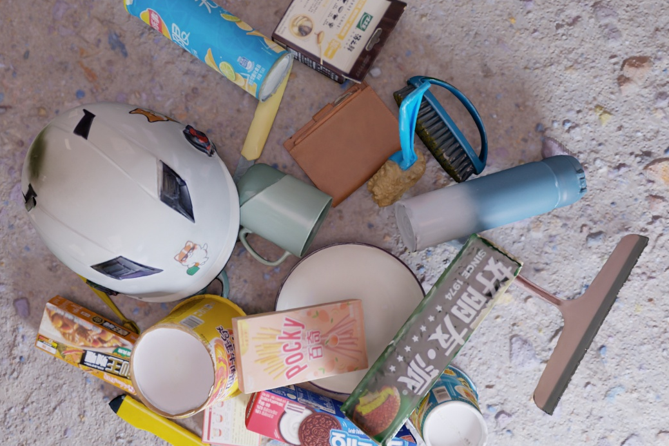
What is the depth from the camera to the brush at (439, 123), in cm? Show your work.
Edge pixels: (453, 86), (453, 179)
Real size parallel to the image plane ≈ 11.3 cm
Apparent size = 179 - 86 = 93 px
Focal length ≈ 590 px
Depth = focal length · real size / apparent size = 590 · 11.3 / 93 = 71.7 cm
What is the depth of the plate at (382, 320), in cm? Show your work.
Edge pixels: (396, 257), (299, 385)
Real size parallel to the image plane ≈ 20.3 cm
Apparent size = √((396 - 299)² + (385 - 257)²) = 161 px
Depth = focal length · real size / apparent size = 590 · 20.3 / 161 = 74.4 cm
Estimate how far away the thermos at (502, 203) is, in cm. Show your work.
Edge pixels: (398, 230), (584, 172)
Real size parallel to the image plane ≈ 22.9 cm
Apparent size = √((584 - 398)² + (230 - 172)²) = 195 px
Depth = focal length · real size / apparent size = 590 · 22.9 / 195 = 69.3 cm
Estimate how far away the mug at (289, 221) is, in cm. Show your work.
Edge pixels: (236, 183), (321, 225)
Real size parallel to the image plane ≈ 11.6 cm
Apparent size = √((321 - 236)² + (225 - 183)²) = 95 px
Depth = focal length · real size / apparent size = 590 · 11.6 / 95 = 72.0 cm
